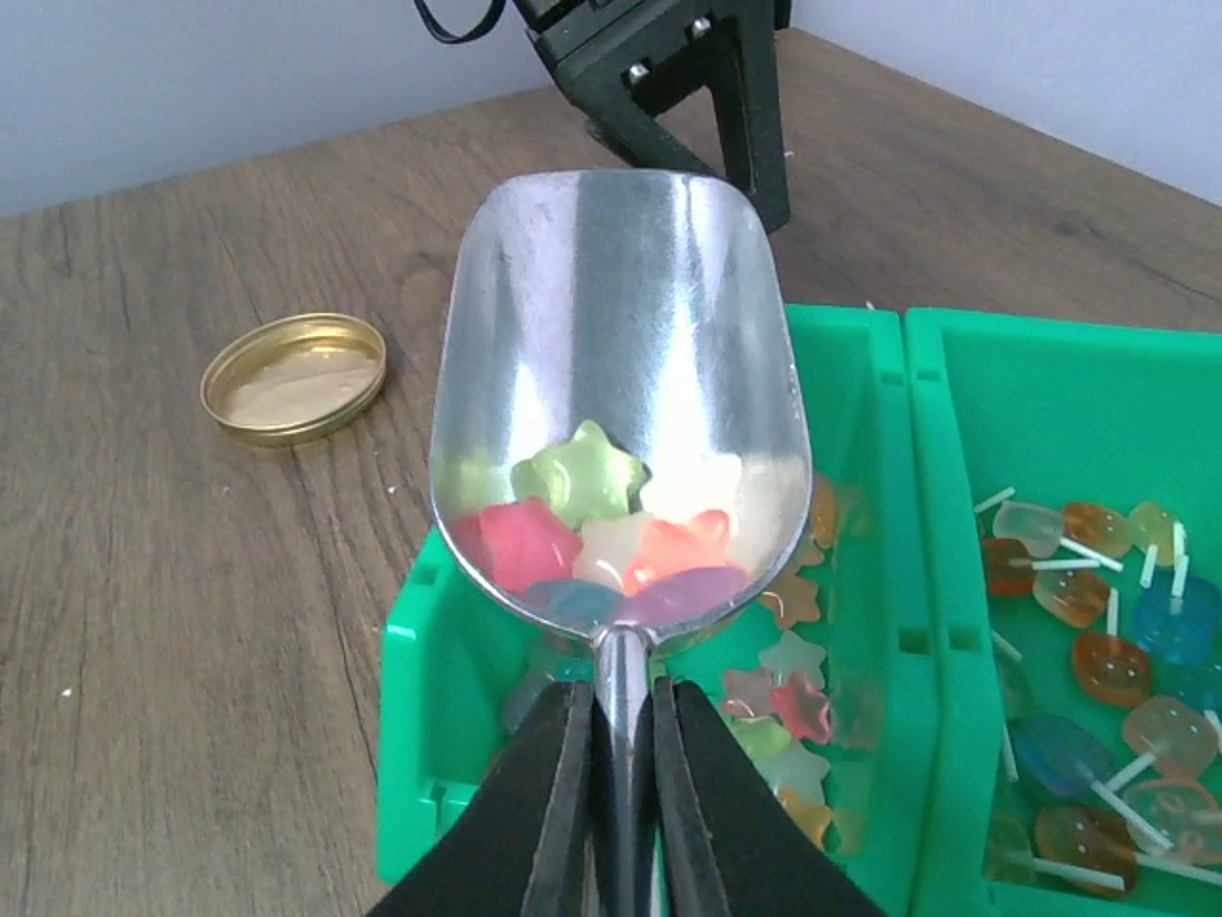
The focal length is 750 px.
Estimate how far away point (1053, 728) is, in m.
0.212
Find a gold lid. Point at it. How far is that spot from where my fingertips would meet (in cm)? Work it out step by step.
Where the fingertips would meet: at (619, 727), depth ≈ 9.5 cm
Gold lid: at (302, 373), depth ≈ 36.5 cm
Forward = object depth - fingertip depth = 36.5 - 9.5 = 27.0 cm
Right of the fingertips ≈ -15.2 cm
Down from the fingertips ≈ -7.6 cm
Straight-line distance = √(forward² + right² + down²) = √(27.0² + (-15.2)² + (-7.6)²) = 31.9 cm
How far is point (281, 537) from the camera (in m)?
0.294
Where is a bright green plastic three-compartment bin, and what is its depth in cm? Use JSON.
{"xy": [1062, 411], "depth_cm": 24.5}
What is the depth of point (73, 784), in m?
0.230
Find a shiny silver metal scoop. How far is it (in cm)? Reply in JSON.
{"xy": [617, 300], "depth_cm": 12.5}
